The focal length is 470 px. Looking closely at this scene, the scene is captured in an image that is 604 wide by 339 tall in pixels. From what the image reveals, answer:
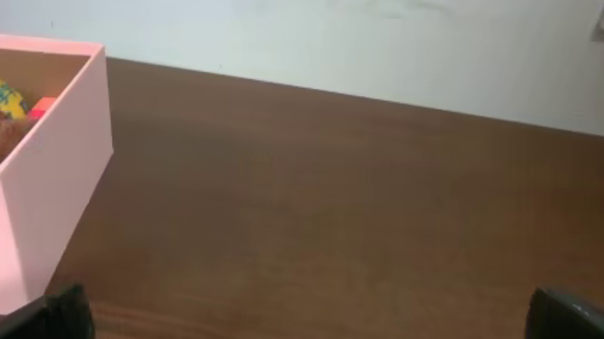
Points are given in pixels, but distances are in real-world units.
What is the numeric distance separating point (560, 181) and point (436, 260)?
0.229 metres

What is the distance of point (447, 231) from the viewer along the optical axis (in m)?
0.403

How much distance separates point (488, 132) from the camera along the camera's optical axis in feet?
1.904

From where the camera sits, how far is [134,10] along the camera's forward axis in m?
0.586

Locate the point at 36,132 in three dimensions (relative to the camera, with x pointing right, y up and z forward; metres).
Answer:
(-0.149, 0.021, 0.265)

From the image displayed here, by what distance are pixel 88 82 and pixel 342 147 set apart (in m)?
0.257

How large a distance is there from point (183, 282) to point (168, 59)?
38.6 cm

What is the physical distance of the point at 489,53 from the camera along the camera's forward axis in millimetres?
580

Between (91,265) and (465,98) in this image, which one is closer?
(91,265)

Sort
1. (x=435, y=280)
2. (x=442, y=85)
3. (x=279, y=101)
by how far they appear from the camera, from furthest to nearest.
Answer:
1. (x=442, y=85)
2. (x=279, y=101)
3. (x=435, y=280)

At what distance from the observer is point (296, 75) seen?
617 millimetres

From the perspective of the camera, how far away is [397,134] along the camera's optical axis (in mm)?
541

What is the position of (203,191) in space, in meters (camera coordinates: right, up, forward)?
(-0.083, -0.018, 0.402)

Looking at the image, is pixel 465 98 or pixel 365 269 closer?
pixel 365 269

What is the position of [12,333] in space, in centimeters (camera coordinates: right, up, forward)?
(-4.4, -2.5, 7.3)

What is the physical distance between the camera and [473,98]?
61.5cm

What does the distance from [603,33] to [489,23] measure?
142 millimetres

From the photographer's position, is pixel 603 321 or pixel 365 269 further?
pixel 365 269

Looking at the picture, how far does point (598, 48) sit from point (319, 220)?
444mm

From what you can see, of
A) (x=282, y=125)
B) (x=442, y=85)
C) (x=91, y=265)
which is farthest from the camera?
(x=442, y=85)

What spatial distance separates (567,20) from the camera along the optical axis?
0.550 meters

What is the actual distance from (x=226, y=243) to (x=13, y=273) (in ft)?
0.450

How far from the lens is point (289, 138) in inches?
19.62
